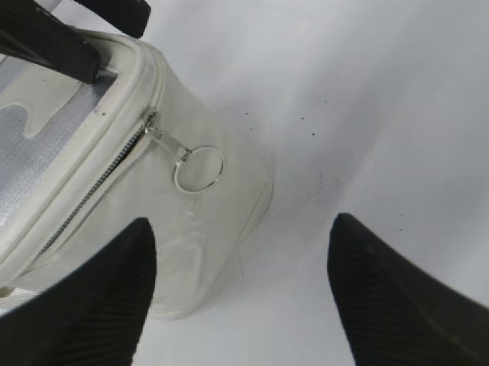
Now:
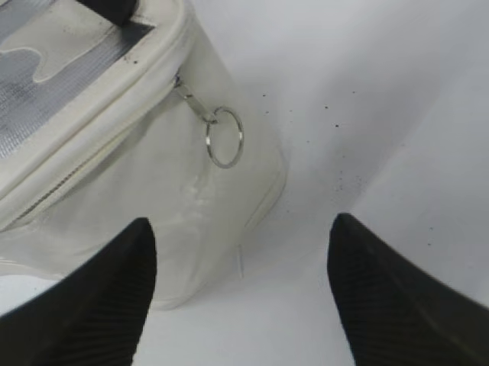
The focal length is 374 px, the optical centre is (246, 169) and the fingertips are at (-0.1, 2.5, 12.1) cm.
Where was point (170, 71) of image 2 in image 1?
[133, 118]
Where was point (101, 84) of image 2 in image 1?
[78, 137]
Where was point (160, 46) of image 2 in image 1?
[122, 96]
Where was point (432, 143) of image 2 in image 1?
[401, 141]
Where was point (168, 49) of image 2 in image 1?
[129, 98]
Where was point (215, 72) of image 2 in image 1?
[184, 108]
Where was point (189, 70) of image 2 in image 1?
[156, 112]
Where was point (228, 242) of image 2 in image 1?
[226, 251]
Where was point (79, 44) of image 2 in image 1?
[59, 95]
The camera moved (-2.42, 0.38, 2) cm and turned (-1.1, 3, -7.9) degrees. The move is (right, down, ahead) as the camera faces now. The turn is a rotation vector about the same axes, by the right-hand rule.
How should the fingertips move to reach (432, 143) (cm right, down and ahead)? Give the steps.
Match in image 1: (401, 141)
Lens distortion: small
With the camera's turn undone = (401, 141) rotated by (1.1, -3, 7.9) degrees = (382, 154)
Disparity in x = 382 - 432 = -50 px
Pixels from centre = 382 - 246 = 136 px
Depth = (focal length * move right - pixels from centre * move ahead) / disparity = (374 * (-2.42) - 136 * 2) / (-50) = (-905.08 - 272) / (-50) = -1177.08 / (-50) = 23.5 cm
Right of the camera = (x - centre x) * depth / focal length = (432 - 246) * 23.5 / 374 = 11.7 cm
Down from the camera = (y - centre y) * depth / focal length = (143 - 169) * 23.5 / 374 = -1.6 cm
Offset = (right, down, depth) - fingertips = (11.7, -1.6, 23.5) - (-0.1, 2.5, 12.1) = (11.8, -4.1, 11.4) cm
If I closed now, would that point be between the fingertips? no
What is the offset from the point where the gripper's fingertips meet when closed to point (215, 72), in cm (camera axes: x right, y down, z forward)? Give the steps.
Match in image 1: (184, 108)
Lens distortion: small
With the camera's turn undone = (184, 108) rotated by (1.1, -3, 7.9) degrees = (173, 91)
Disparity in x = 173 - 215 = -42 px
Pixels from centre = 173 - 246 = -73 px
Depth = (focal length * move right - pixels from centre * move ahead) / disparity = (374 * (-2.42) - (-73) * 2) / (-42) = (-905.08 - (-146)) / (-42) = -759.08 / (-42) = 18.1 cm
Right of the camera = (x - centre x) * depth / focal length = (215 - 246) * 18.1 / 374 = -1.5 cm
Down from the camera = (y - centre y) * depth / focal length = (72 - 169) * 18.1 / 374 = -4.7 cm
Offset = (right, down, depth) - fingertips = (-1.5, -4.7, 18.1) - (-0.1, 2.5, 12.1) = (-1.4, -7.2, 6.0) cm
If I closed now, would that point be between the fingertips? no
